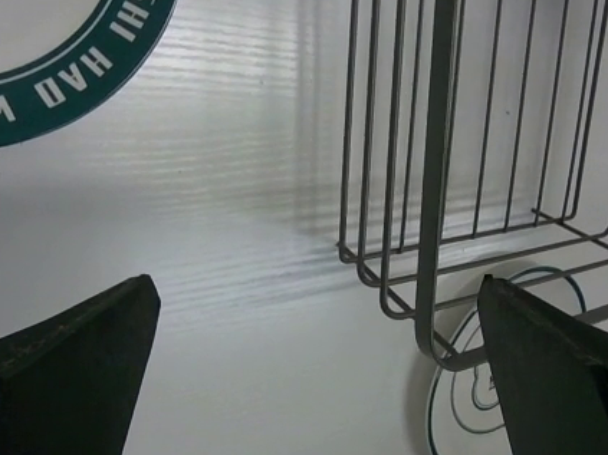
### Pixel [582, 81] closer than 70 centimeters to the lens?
Yes.

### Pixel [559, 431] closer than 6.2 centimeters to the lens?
No.

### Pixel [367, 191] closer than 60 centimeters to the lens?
Yes.

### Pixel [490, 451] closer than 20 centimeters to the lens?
No.

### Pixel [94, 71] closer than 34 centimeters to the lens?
Yes.

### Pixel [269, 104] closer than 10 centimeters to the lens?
No.

